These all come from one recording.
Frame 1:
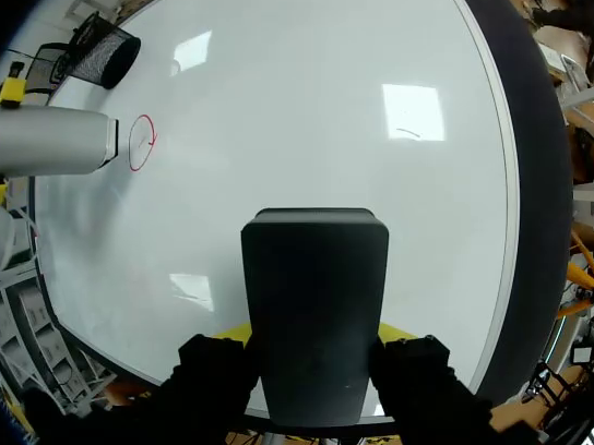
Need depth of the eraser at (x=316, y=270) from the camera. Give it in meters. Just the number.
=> 0.075
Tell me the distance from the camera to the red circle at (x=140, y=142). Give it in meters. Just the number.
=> 0.187
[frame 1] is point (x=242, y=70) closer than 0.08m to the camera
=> no
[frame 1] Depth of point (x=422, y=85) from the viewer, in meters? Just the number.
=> 0.137
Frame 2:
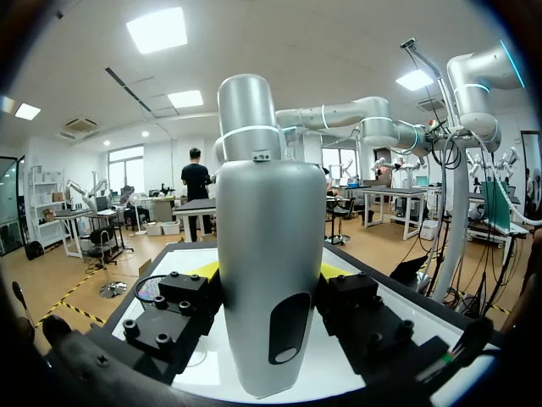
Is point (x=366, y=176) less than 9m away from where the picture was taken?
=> yes
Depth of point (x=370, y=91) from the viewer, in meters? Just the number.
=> 2.615
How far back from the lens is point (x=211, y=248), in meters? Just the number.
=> 0.665
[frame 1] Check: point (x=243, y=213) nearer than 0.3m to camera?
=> yes
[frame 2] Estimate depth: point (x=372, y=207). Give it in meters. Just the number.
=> 4.774
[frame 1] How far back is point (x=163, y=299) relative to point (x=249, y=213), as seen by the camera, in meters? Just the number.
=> 0.028
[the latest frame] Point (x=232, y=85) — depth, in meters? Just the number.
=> 0.252
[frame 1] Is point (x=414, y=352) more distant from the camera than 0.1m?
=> no
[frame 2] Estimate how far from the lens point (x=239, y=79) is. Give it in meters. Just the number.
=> 0.252
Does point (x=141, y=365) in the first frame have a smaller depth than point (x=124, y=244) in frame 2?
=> yes
